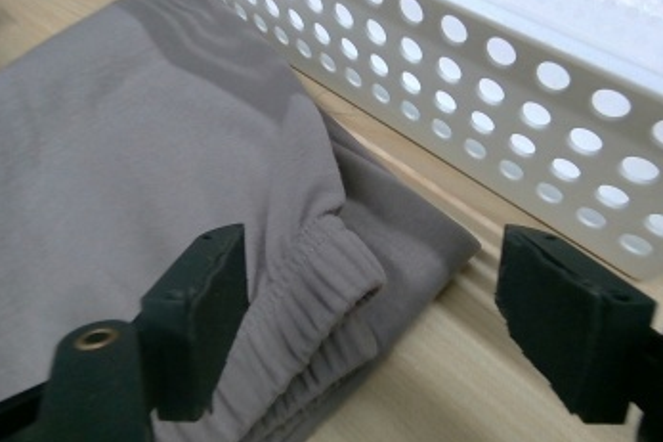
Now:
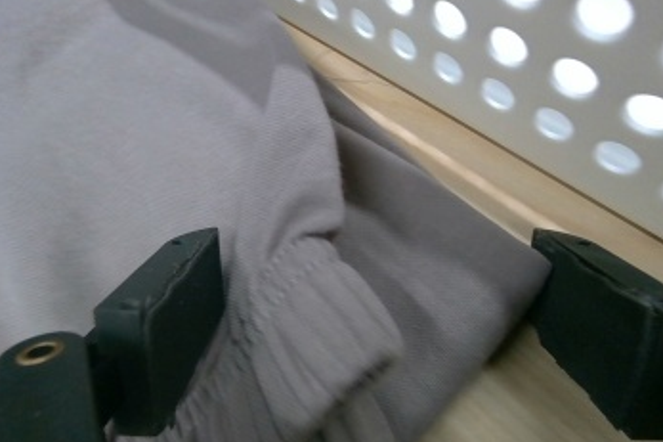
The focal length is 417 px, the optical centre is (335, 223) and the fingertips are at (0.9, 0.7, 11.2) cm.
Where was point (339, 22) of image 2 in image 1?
[335, 73]
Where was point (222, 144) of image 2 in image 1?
[254, 155]
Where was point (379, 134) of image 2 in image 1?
[363, 152]
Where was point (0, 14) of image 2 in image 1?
[79, 56]
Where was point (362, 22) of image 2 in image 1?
[353, 76]
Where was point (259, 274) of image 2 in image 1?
[294, 237]
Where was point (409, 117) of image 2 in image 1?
[384, 141]
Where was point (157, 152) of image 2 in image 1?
[206, 160]
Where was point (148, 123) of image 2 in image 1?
[198, 139]
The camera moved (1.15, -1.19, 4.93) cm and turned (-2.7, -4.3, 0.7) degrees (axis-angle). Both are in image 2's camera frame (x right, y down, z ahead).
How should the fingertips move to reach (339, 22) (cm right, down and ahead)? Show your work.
Same point in image 1: (335, 73)
Lens distortion: small
Without the rotation = (335, 73) rotated by (2.7, 4.3, -0.7) degrees = (365, 50)
Shift in y = 50 - 22 = 28 px
Pixels from centre = 50 - 223 = -173 px
Depth = (focal length * move down - pixels from centre * move ahead) / shift = (417 * (-1.19) - (-173) * 4.93) / 28 = (-496.23 - (-852.89)) / 28 = 356.66 / 28 = 12.7 cm
Right of the camera = (x - centre x) * depth / focal length = (339 - 335) * 12.7 / 417 = 0.1 cm
Down from the camera = (y - centre y) * depth / focal length = (22 - 223) * 12.7 / 417 = -6.1 cm
From the fingertips = (right, down, depth) - fingertips = (0.1, -6.1, 12.7) - (0.9, 0.7, 11.2) = (-0.8, -6.8, 1.5) cm
Between the fingers? no
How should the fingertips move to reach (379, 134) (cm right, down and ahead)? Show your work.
Same point in image 1: (363, 152)
Lens distortion: small
Without the rotation = (363, 152) rotated by (2.7, 4.3, -0.7) degrees = (394, 130)
Shift in x = 394 - 379 = 15 px
Pixels from centre = 394 - 335 = 59 px
Depth = (focal length * move right - pixels from centre * move ahead) / shift = (417 * 1.15 - 59 * 4.93) / 15 = (479.55 - 290.87) / 15 = 188.68 / 15 = 12.6 cm
Right of the camera = (x - centre x) * depth / focal length = (379 - 335) * 12.6 / 417 = 1.3 cm
Down from the camera = (y - centre y) * depth / focal length = (134 - 223) * 12.6 / 417 = -2.7 cm
From the fingertips = (right, down, depth) - fingertips = (1.3, -2.7, 12.6) - (0.9, 0.7, 11.2) = (0.4, -3.4, 1.4) cm
Between the fingers? no
